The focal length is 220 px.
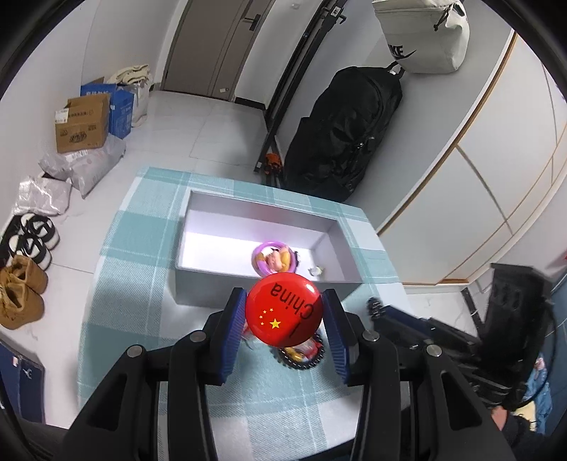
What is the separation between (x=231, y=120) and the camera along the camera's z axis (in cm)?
163.1

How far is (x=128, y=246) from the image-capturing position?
0.196 metres

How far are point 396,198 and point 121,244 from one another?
539mm

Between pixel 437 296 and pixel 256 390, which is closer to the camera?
pixel 256 390

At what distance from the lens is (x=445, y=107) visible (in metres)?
0.313

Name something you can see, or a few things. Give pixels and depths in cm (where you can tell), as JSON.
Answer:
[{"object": "black bag", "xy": [340, 139], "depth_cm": 47.6}, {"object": "black beaded bracelet", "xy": [302, 357]}, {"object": "pink-and-yellow charm", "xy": [274, 260], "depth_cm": 24.4}, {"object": "round red China badge", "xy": [283, 311], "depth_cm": 11.0}, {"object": "grey open box", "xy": [185, 240]}]

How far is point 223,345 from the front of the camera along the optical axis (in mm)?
72

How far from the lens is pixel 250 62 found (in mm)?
1682

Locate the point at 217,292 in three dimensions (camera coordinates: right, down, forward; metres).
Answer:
(-0.056, 0.043, 0.177)

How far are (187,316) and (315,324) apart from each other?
0.434 ft

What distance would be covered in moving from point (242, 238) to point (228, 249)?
0.078ft

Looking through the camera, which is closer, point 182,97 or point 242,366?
point 242,366

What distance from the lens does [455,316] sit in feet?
3.687

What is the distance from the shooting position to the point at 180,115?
1.382 m

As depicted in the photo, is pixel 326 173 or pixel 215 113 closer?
pixel 326 173

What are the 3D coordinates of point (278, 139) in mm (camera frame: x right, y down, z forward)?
(-34, -700, 1380)

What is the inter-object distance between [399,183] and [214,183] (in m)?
0.413

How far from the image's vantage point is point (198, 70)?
5.363 ft
